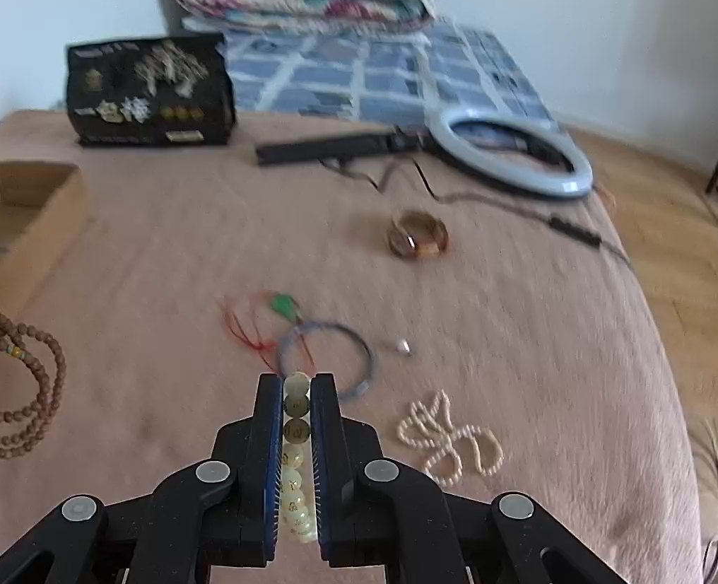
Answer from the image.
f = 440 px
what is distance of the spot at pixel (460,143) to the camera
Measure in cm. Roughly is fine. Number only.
52
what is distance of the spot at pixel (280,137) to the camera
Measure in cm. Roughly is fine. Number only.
54
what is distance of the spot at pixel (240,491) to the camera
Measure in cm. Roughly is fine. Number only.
7
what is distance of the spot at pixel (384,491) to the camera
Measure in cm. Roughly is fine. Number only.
7
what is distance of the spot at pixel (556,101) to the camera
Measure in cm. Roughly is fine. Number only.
150
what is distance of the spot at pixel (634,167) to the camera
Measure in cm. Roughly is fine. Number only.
140
